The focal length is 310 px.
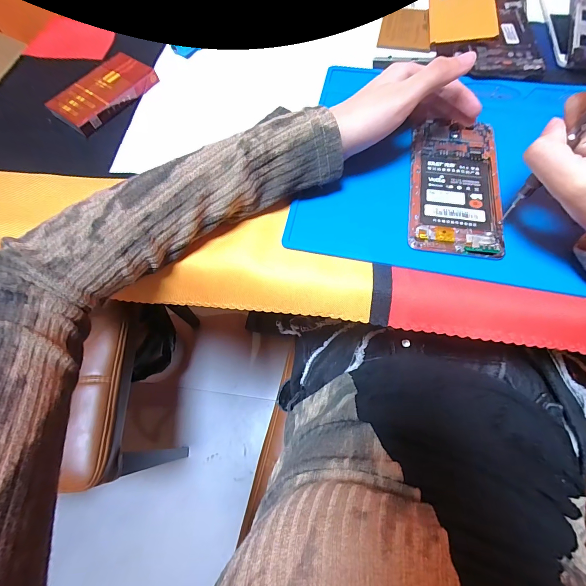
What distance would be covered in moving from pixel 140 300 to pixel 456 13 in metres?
0.439

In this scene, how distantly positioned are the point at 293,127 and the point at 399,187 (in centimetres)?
10.3

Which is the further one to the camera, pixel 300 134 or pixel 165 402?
pixel 165 402

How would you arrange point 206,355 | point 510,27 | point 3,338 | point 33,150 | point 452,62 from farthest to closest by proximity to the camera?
point 206,355
point 33,150
point 510,27
point 452,62
point 3,338

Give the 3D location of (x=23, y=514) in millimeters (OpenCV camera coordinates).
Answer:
(-114, 94, 130)

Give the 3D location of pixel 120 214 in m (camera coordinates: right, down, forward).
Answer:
(-0.115, -0.052, 0.205)

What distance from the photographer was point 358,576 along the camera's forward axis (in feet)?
0.472

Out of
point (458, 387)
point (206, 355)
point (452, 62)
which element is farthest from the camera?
point (206, 355)

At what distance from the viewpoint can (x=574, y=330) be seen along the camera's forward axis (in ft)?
0.725

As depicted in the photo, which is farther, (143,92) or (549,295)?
(143,92)

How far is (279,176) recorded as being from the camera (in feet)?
0.767

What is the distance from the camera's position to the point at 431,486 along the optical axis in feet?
0.713

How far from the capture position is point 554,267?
226 mm

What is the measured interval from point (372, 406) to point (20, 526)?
23.4 cm

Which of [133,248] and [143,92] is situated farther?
[143,92]

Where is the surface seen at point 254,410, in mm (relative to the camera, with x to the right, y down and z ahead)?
(-117, 358, 935)

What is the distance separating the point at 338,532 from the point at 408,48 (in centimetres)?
43.4

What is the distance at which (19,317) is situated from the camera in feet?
0.594

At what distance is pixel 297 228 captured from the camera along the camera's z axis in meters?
0.251

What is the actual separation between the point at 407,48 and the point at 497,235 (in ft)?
0.782

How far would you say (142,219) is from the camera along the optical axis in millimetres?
210

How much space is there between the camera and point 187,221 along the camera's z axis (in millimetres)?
222

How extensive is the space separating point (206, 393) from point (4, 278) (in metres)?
0.825
